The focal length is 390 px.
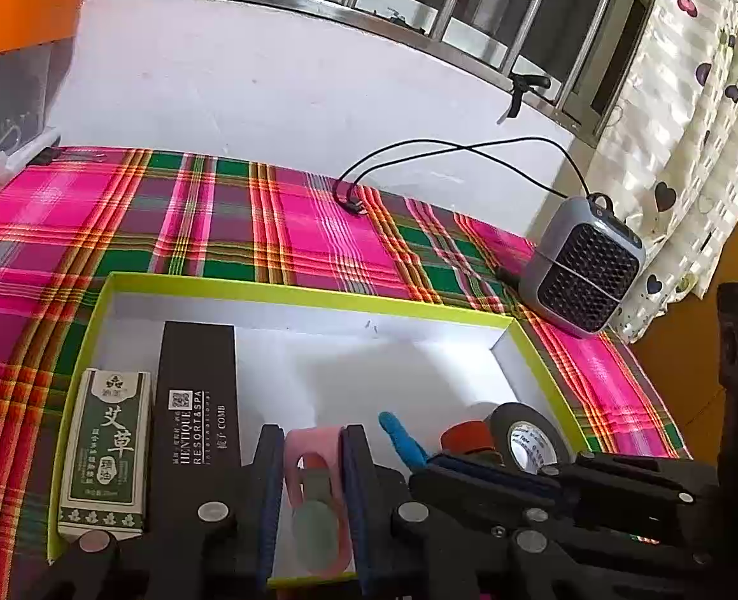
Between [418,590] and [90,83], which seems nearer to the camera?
[418,590]

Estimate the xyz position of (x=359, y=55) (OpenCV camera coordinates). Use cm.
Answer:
(-0.1, -35.0, 47.9)

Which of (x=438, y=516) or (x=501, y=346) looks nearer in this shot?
(x=438, y=516)

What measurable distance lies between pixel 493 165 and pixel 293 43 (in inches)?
15.55

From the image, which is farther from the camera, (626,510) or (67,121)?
(67,121)

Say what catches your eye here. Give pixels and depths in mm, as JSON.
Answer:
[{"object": "long black carton", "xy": [197, 397], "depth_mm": 146}, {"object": "small grey fan heater", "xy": [582, 282], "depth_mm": 359}]

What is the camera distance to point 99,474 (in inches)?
3.92

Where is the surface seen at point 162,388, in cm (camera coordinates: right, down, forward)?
(-8.5, 3.6, 14.3)

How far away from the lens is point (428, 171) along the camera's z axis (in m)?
0.63

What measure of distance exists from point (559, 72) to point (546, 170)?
0.21 m

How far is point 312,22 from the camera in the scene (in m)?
0.43

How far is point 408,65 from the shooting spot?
0.51m

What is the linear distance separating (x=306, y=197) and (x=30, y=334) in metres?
0.30

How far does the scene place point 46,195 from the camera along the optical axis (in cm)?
25.6

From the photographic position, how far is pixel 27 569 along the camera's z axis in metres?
0.08

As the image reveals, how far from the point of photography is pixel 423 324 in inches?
10.44

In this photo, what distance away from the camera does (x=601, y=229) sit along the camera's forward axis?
332 millimetres

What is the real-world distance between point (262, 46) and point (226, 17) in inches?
2.60
